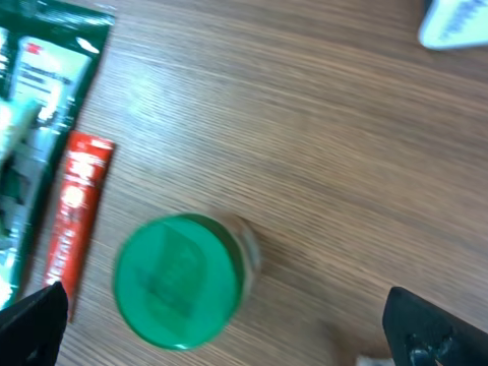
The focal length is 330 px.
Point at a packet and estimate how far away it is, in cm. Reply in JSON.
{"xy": [89, 150], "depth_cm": 26.0}
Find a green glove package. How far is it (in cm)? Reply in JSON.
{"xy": [12, 84], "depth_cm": 27.8}
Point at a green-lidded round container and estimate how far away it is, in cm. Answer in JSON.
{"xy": [186, 269], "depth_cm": 15.1}
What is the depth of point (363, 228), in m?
0.219
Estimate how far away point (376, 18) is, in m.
0.222
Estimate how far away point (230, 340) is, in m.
0.236
